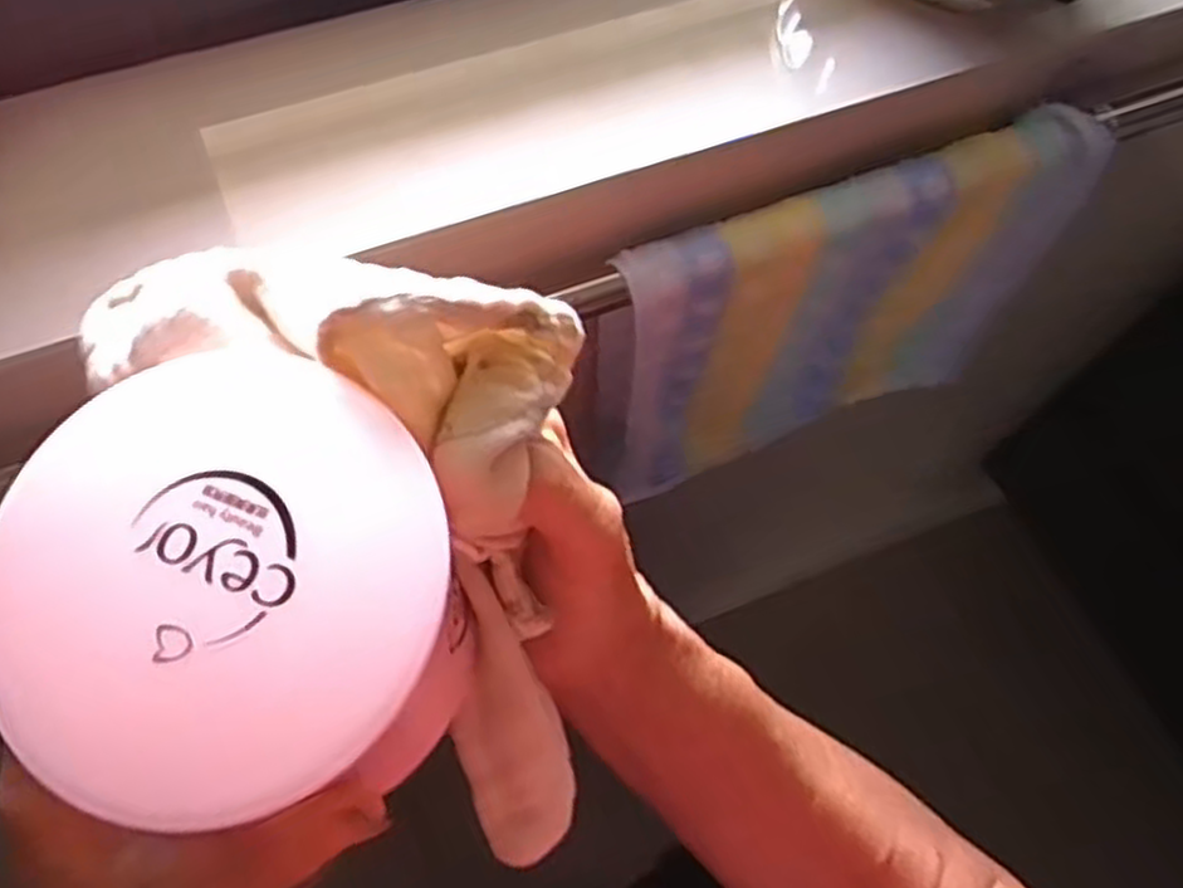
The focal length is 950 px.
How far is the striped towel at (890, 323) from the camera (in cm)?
48.9
